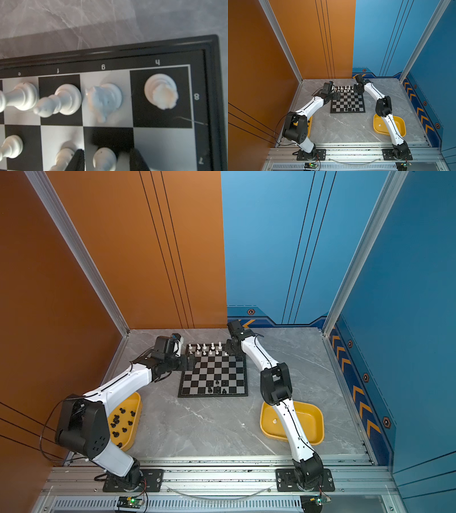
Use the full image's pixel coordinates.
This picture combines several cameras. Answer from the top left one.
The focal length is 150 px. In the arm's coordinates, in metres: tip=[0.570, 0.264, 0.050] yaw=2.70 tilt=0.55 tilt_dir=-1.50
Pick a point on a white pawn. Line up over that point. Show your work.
White pawn: at (103, 161)
Where the gripper would land: (106, 155)
Offset right in the picture ≈ -0.001 m
Offset up in the picture ≈ -0.003 m
Picture right, in the arm's axes = (cos(yaw), sin(yaw)) = (cos(2.70), sin(2.70)) = (-0.904, 0.427)
Picture up, in the arm's axes = (-sin(yaw), cos(yaw)) = (-0.427, -0.904)
Move = offset right · picture right + offset up · picture up = -0.001 · (-0.904, 0.427) + (-0.003) · (-0.427, -0.904) = (0.002, 0.002) m
Target = tip + move = (0.570, 0.264) + (0.002, 0.002) = (0.572, 0.266) m
Length of the move = √(0.002² + 0.002²) = 0.003 m
Lined up before moving (within 0.02 m)? 0.003 < 0.02, so yes
